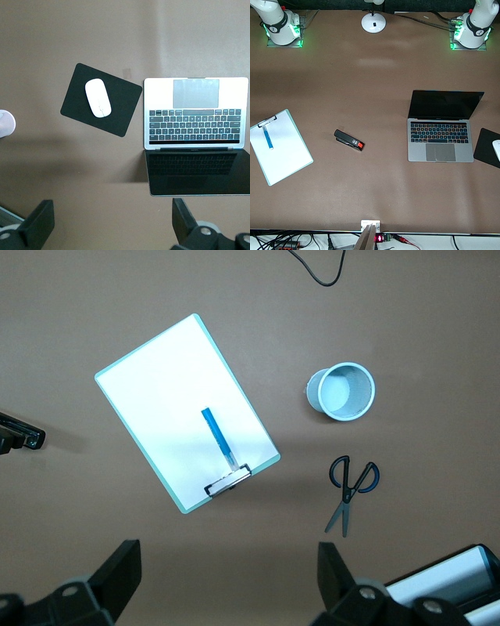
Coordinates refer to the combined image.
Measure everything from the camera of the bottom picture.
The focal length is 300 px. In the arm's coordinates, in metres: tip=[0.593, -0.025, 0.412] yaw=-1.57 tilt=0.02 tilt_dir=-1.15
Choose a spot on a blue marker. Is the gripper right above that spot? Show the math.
Blue marker: at (218, 436)
Where the gripper would land: (240, 447)
Offset right in the image ≈ -0.041 m
Offset up in the image ≈ 0.022 m
Image right, in the arm's axes = (cos(yaw), sin(yaw)) = (cos(-1.57), sin(-1.57)) = (0.001, -1.000)
Image up, in the arm's axes = (-sin(yaw), cos(yaw)) = (1.000, 0.001)
Move = offset right × image right + offset up × image up = -0.041 × (0.001, -1.000) + 0.022 × (1.000, 0.001) = (0.022, 0.041) m
New position = tip + move = (0.593, -0.025) + (0.022, 0.041) = (0.615, 0.016) m
Distance to move = √(0.022² + 0.041²) = 0.047 m
Lined up (within 0.02 m)? 0.047 ≥ 0.02, so no
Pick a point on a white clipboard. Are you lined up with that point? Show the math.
White clipboard: at (161, 399)
Where the gripper would land: (240, 447)
Offset right in the image ≈ -0.146 m
Offset up in the image ≈ 0.092 m
Image right, in the arm's axes = (cos(yaw), sin(yaw)) = (cos(-1.57), sin(-1.57)) = (0.001, -1.000)
Image up, in the arm's axes = (-sin(yaw), cos(yaw)) = (1.000, 0.001)
Move = offset right × image right + offset up × image up = -0.146 × (0.001, -1.000) + 0.092 × (1.000, 0.001) = (0.092, 0.146) m
New position = tip + move = (0.593, -0.025) + (0.092, 0.146) = (0.685, 0.121) m
Distance to move = √(0.092² + 0.146²) = 0.173 m
Lined up (within 0.02 m)? 0.173 ≥ 0.02, so no
